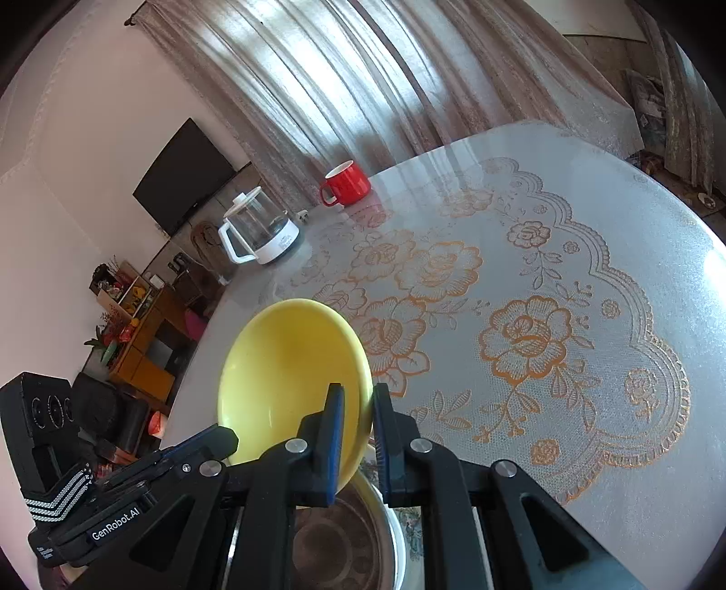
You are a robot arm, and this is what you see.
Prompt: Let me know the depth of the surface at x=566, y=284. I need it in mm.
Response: 220

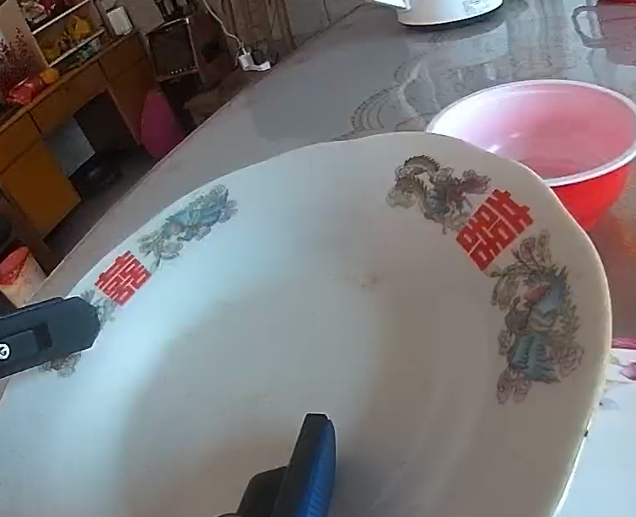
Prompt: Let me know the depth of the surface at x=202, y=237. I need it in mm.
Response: 201

